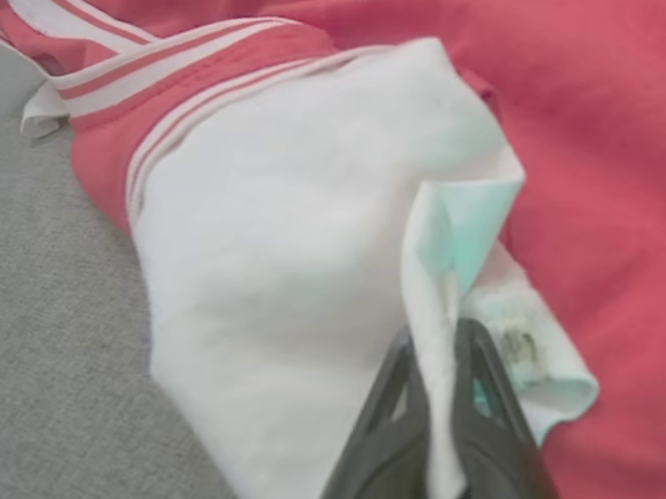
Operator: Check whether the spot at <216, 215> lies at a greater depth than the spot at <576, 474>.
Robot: Yep.
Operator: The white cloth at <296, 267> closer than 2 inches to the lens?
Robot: Nope.
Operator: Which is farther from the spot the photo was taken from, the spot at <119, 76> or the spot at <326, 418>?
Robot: I think the spot at <119, 76>.
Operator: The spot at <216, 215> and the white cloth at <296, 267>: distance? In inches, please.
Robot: My estimate is 0.8 inches.
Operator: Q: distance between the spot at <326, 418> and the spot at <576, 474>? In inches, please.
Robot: ~1.5 inches
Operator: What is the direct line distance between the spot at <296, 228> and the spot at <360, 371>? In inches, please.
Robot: Best guess: 1.0 inches.
